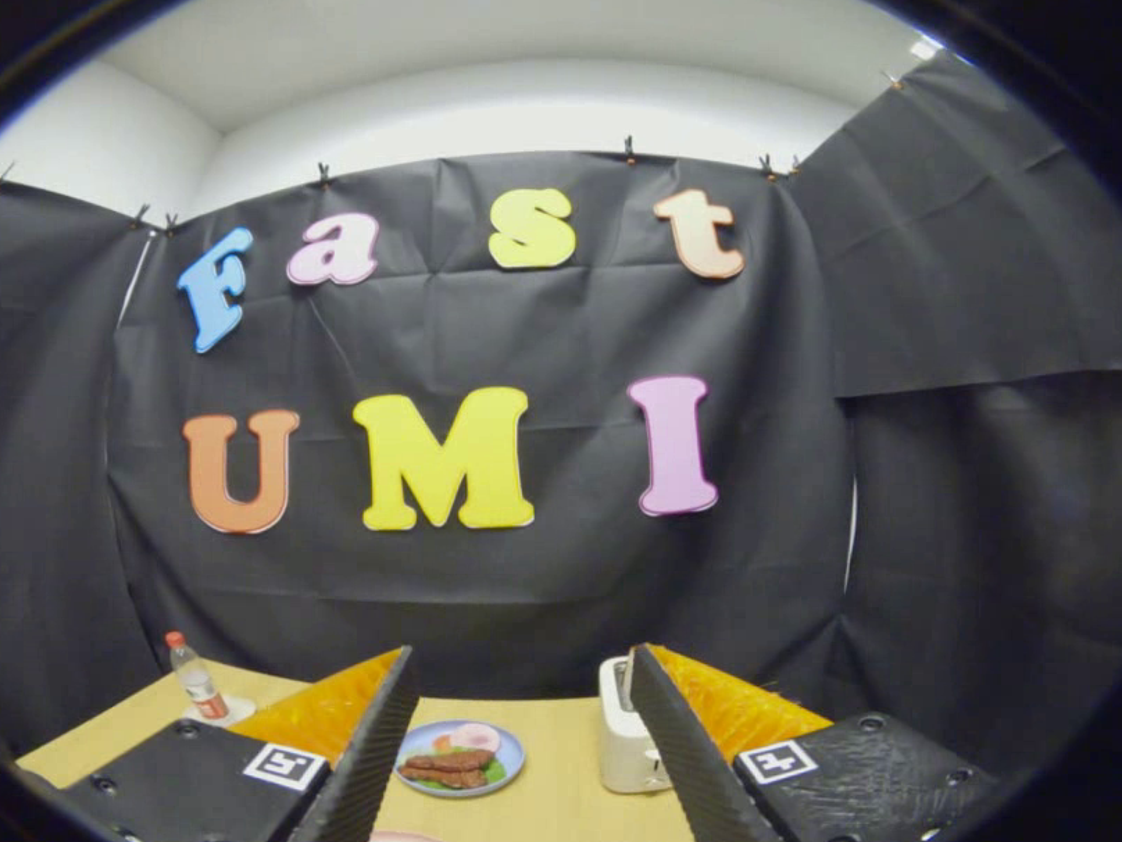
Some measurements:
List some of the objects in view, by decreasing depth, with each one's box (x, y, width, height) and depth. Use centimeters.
1. blue letter: [178, 226, 75, 128]; 90.9 cm
2. yellow letter: [489, 189, 87, 79]; 90.3 cm
3. pink letter: [286, 213, 93, 72]; 90.0 cm
4. orange letter: [654, 189, 90, 90]; 88.4 cm
5. yellow letter: [354, 388, 181, 143]; 85.7 cm
6. orange letter: [183, 410, 117, 124]; 85.4 cm
7. pink letter: [628, 375, 90, 142]; 82.5 cm
8. clear plastic bottle: [165, 631, 64, 90]; 48.0 cm
9. white toaster: [598, 656, 73, 137]; 39.6 cm

